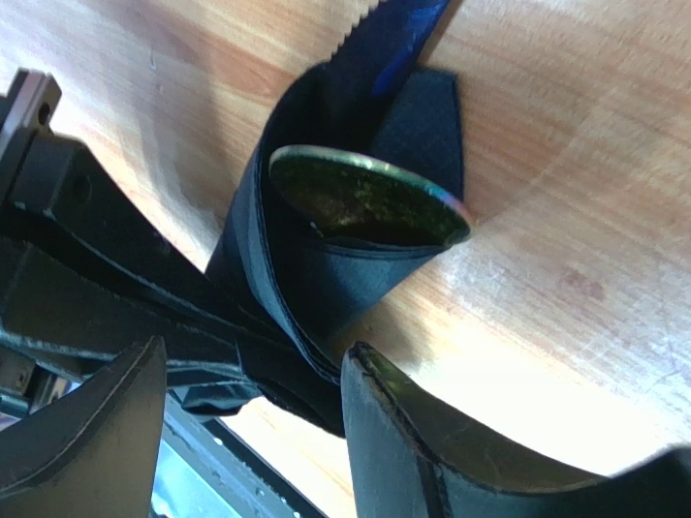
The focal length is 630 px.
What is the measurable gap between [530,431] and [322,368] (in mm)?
57

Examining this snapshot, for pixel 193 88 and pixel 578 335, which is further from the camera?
pixel 193 88

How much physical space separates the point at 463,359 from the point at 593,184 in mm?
70

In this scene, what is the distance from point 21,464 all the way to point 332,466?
0.235 m

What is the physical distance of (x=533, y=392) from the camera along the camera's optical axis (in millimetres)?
160

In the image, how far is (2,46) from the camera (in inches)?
10.00

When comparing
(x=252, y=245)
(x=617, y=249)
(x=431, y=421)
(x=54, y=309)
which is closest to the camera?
(x=431, y=421)

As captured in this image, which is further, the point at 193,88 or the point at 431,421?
the point at 193,88

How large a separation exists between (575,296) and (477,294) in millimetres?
24

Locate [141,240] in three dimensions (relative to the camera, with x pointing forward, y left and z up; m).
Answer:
(0.168, 0.057, 0.005)

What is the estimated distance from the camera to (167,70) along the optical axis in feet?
0.590

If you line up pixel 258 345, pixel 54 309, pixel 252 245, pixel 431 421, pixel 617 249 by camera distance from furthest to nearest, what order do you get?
pixel 258 345, pixel 252 245, pixel 54 309, pixel 617 249, pixel 431 421

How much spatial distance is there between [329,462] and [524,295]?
0.178 meters

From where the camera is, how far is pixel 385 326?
0.612 feet

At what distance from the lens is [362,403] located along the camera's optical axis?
0.392 feet

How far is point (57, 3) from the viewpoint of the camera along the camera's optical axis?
0.652ft

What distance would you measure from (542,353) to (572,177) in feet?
0.161

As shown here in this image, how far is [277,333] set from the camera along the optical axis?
19.8cm

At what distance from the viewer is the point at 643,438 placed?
144 mm

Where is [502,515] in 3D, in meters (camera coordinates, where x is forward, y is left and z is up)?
(0.053, -0.013, -0.021)

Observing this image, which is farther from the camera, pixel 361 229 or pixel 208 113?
pixel 208 113

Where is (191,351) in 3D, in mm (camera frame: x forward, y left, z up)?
(180, 46, -28)

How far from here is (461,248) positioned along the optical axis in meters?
0.145
